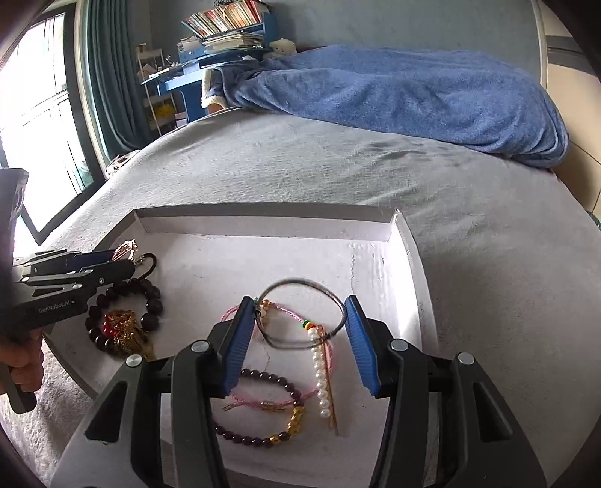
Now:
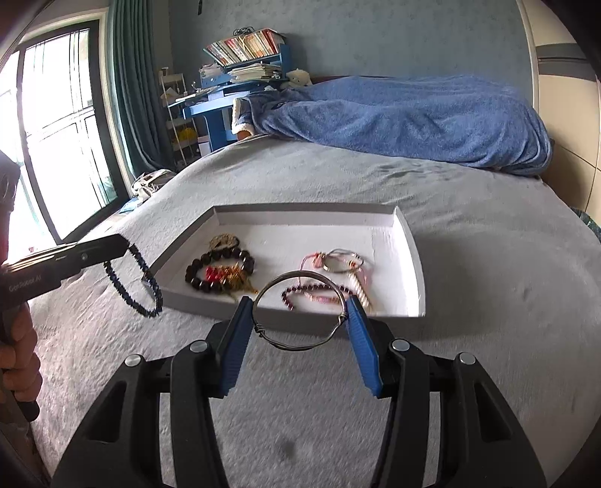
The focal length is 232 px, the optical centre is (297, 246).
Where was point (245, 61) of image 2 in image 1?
[226, 31]
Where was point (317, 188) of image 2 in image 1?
[283, 173]
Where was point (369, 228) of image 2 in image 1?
[350, 245]
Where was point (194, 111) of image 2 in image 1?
[169, 86]
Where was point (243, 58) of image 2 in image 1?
[223, 29]
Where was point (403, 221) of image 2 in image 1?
[409, 244]
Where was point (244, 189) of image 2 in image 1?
[192, 175]
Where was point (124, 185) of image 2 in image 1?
[100, 169]
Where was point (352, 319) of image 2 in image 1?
on the gripper
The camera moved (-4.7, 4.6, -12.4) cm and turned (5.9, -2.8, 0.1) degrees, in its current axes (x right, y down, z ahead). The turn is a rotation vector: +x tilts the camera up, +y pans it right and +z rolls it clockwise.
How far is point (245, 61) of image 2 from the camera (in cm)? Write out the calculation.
In image 1: (226, 31)
Lens distortion: too large to triangulate
Depth ≈ 125.9 cm
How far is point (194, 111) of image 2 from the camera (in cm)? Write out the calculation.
In image 1: (169, 86)
Lens distortion: too large to triangulate
Depth ≈ 138.9 cm
